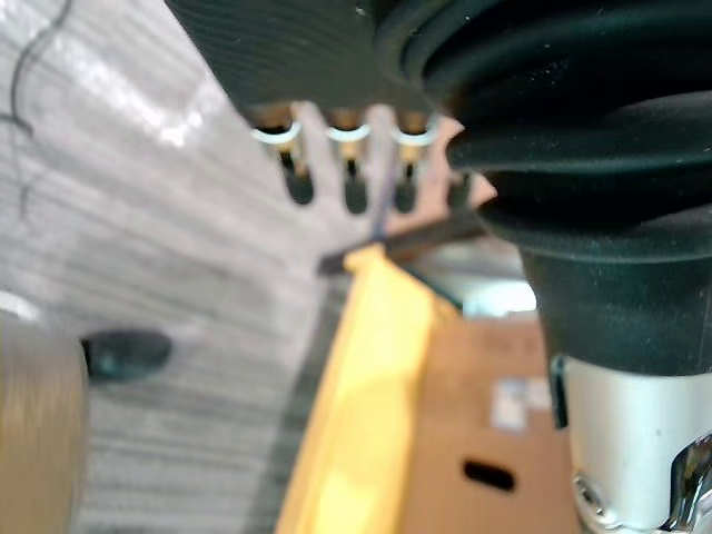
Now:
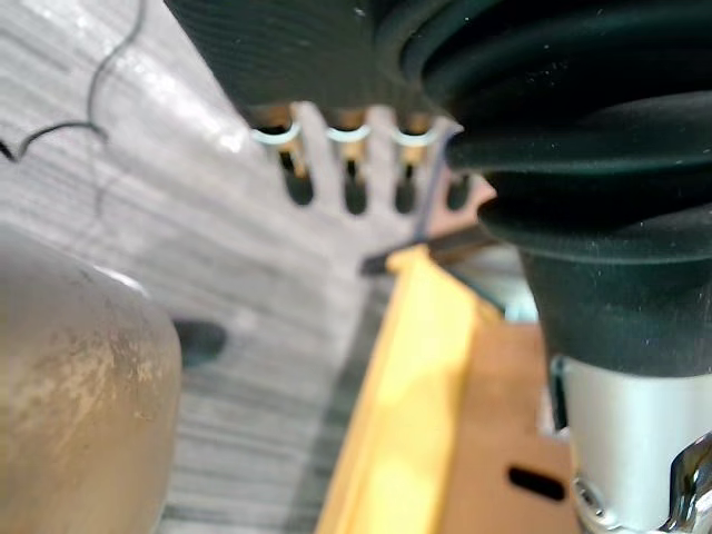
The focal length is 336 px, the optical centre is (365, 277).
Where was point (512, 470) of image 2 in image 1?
[467, 463]
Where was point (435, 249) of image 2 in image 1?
[391, 247]
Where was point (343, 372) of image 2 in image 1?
[300, 374]
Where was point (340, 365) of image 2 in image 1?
[298, 368]
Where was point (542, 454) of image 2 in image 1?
[494, 445]
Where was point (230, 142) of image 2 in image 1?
[173, 135]
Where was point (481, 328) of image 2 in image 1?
[437, 325]
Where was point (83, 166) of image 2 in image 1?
[6, 161]
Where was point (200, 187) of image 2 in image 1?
[140, 184]
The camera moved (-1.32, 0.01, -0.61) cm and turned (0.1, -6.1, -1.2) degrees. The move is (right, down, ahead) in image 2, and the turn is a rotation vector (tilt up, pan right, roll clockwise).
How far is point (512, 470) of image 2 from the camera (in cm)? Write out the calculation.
In image 1: (467, 463)
Lens distortion: small
With the camera's turn undone = (467, 463) rotated by (-0.1, 6.1, 1.2) degrees = (503, 474)
Parallax in x = 503 − 512 = -9 px, too small to triangulate
Depth ≈ 41.6 cm
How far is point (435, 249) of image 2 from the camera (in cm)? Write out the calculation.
In image 1: (391, 247)
Lens distortion: small
With the camera's turn undone = (391, 247) rotated by (-0.1, 6.1, 1.2) degrees = (428, 248)
Parallax in x = 428 − 435 = -7 px, too small to triangulate
Depth ≈ 52.2 cm
